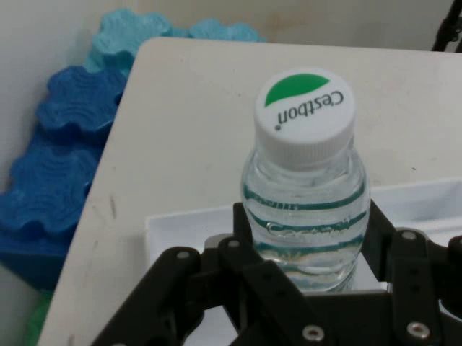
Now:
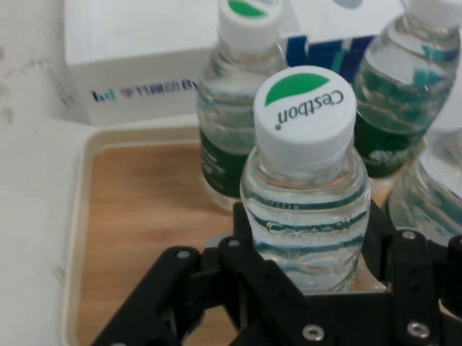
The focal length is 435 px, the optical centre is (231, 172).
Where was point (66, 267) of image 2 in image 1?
out of view
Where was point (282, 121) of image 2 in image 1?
moved
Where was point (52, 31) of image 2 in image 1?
hidden
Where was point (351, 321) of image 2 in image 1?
on the gripper
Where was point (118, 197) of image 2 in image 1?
out of view
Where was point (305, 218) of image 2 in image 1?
moved
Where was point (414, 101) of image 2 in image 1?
out of view
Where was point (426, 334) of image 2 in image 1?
on the gripper
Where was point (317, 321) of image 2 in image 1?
on the gripper
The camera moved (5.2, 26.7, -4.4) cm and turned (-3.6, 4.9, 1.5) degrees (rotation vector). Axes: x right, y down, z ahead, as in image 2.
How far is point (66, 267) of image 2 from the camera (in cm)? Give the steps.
Same point in image 1: out of view, so can't triangulate
Depth by eye ≈ 34.0 cm
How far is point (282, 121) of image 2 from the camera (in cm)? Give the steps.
Same point in image 1: it moved, so can't triangulate
Depth by eye ≈ 13.8 cm
